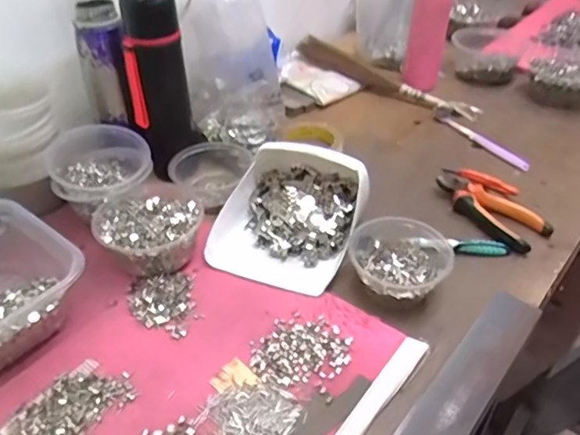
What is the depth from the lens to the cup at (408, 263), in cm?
58.0
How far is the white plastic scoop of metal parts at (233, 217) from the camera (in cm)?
61.5
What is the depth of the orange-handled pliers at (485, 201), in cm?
67.7
